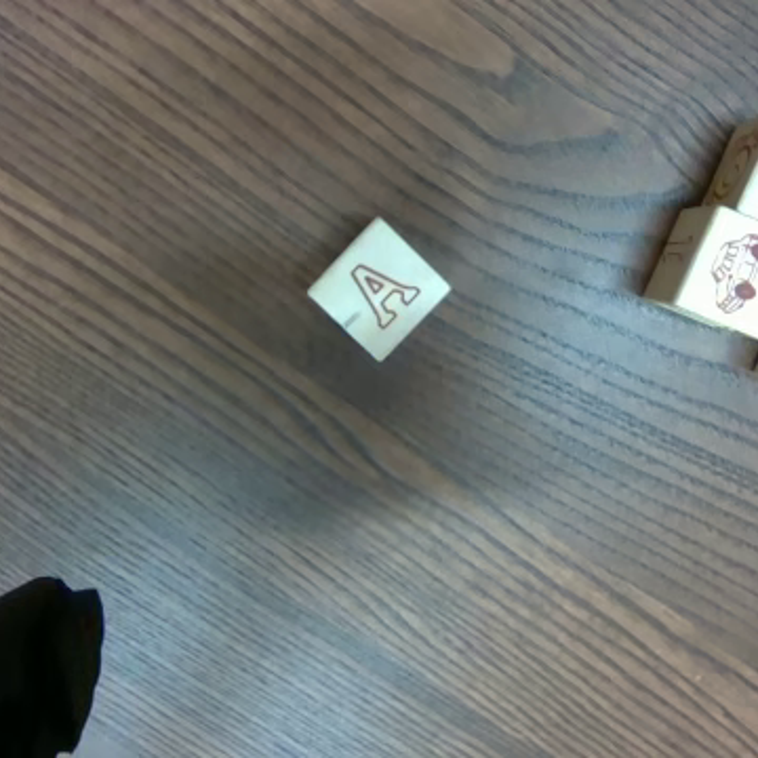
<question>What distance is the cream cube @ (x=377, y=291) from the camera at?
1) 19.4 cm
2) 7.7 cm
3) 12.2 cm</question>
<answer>1</answer>
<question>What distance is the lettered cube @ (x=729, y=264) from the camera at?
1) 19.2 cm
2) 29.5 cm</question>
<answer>1</answer>
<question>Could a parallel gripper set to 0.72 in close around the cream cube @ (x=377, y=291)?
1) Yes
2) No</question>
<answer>2</answer>
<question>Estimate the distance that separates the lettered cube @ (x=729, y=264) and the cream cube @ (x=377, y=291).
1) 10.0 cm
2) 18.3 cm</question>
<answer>1</answer>
